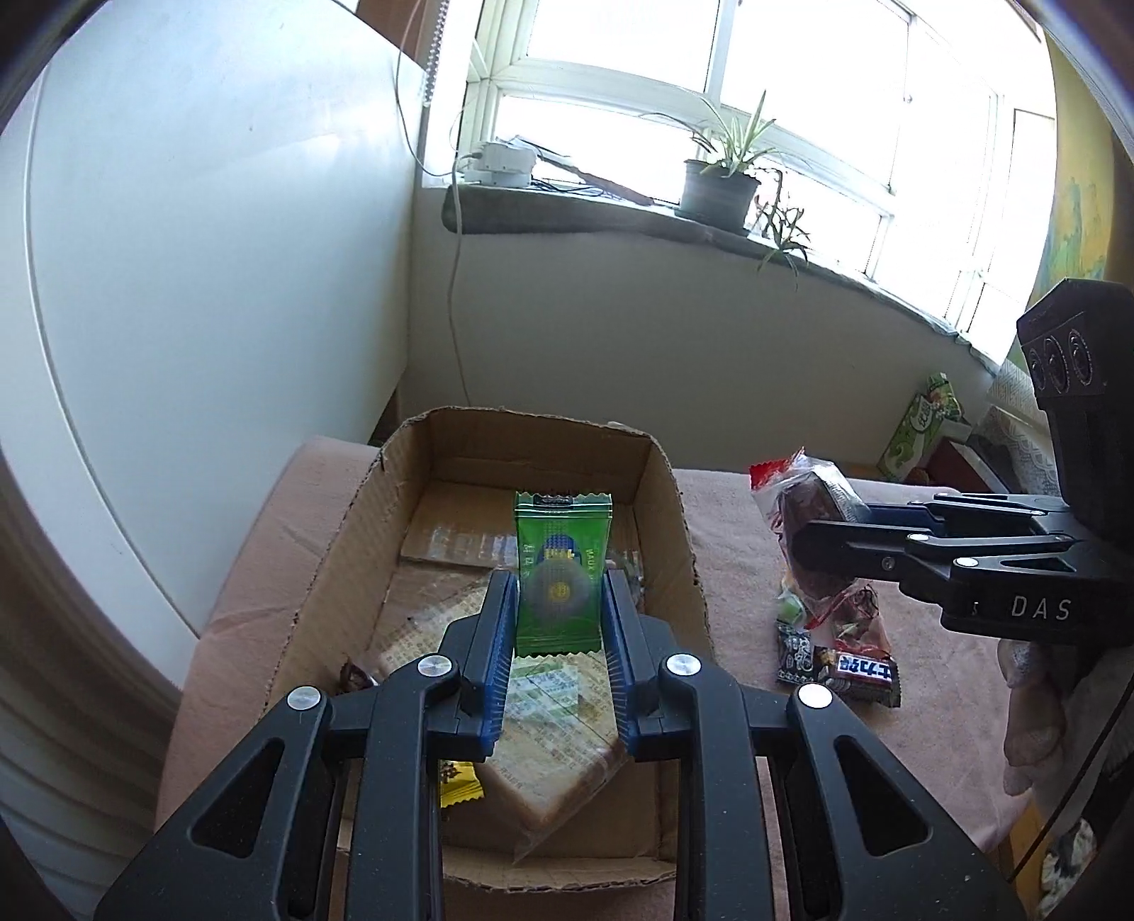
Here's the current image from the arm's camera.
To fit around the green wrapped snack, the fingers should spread 0.023 m.
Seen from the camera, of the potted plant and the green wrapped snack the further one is the potted plant.
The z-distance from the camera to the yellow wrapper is 0.120 m.
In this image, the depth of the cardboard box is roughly 0.254 m.
